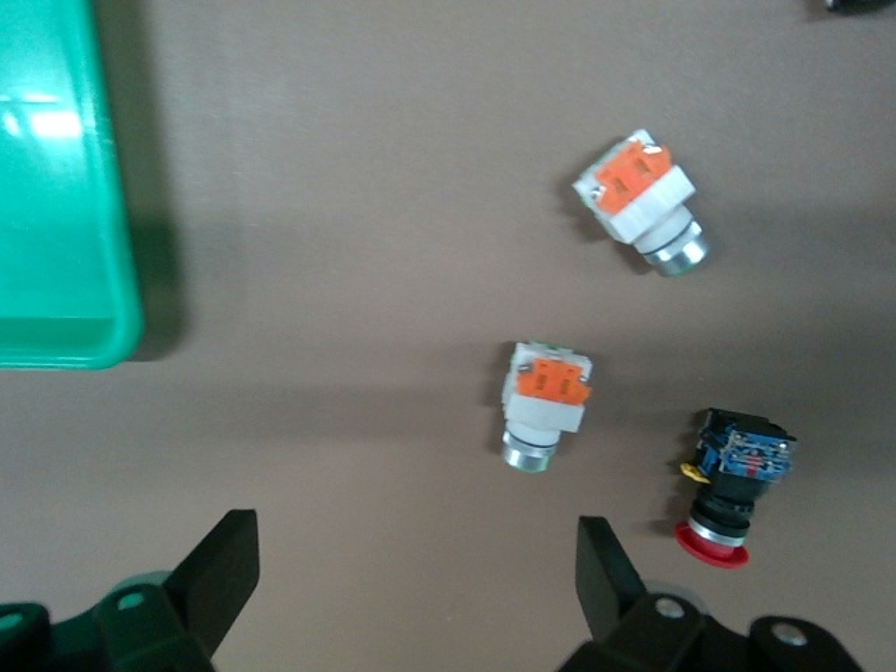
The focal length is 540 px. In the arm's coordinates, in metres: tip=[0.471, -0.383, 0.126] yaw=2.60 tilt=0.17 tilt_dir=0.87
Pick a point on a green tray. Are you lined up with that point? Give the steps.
Green tray: at (70, 297)
Spot straight below the gripper: (439, 393)
Error right in the image ≈ -0.191 m
Error up in the image ≈ 0.058 m
Image right, in the arm's axes = (cos(yaw), sin(yaw)) = (cos(2.60), sin(2.60)) = (-0.857, 0.516)
Image up, in the arm's axes = (-sin(yaw), cos(yaw)) = (-0.516, -0.857)
Move = error right * image right + error up * image up = -0.191 * (-0.857, 0.516) + 0.058 * (-0.516, -0.857) = (0.134, -0.148) m
Goal = tip + move = (0.471, -0.383) + (0.134, -0.148) = (0.605, -0.531) m
Distance to move = sqrt(0.134^2 + (-0.148)^2) = 0.200 m
Lined up (within 0.02 m)? 0.200 >= 0.02, so no
